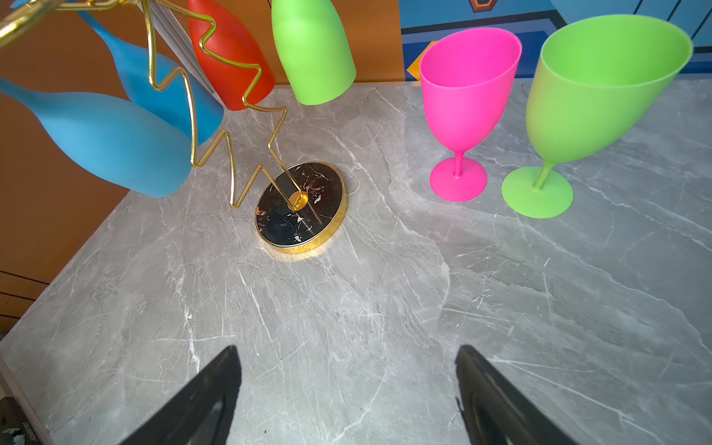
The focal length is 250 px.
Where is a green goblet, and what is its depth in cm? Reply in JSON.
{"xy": [612, 61], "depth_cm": 21.3}
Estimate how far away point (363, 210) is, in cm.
37.8
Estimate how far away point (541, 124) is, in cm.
21.9
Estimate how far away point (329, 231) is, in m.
0.363
